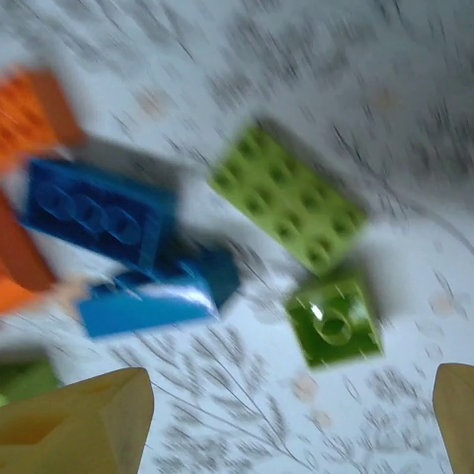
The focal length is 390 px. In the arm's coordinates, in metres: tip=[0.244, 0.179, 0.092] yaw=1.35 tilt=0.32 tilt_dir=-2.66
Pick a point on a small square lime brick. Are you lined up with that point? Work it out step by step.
Small square lime brick: pixel (334, 321)
Where the gripper would land: (322, 298)
Error right in the image ≈ 0.004 m
Error up in the image ≈ -0.010 m
Image right, in the arm's axes = (cos(yaw), sin(yaw)) = (cos(1.35), sin(1.35)) = (0.219, 0.976)
Image up, in the arm's axes = (-sin(yaw), cos(yaw)) = (-0.976, 0.219)
Move = error right * image right + error up * image up = 0.004 * (0.219, 0.976) + (-0.010) * (-0.976, 0.219) = (0.011, 0.002) m
Goal = tip + move = (0.244, 0.179) + (0.011, 0.002) = (0.255, 0.181) m
Length of the move = sqrt(0.011^2 + 0.002^2) = 0.011 m
Lined up (within 0.02 m)? 0.011 < 0.02, so yes
